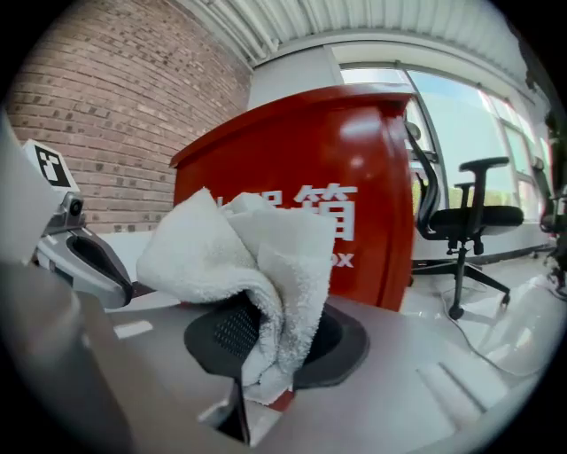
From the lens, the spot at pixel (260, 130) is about 13.0 cm away.
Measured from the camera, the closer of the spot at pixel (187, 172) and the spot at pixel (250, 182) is the spot at pixel (250, 182).
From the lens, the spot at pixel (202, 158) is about 17.3 cm away.
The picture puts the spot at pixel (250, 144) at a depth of 13.6 cm.
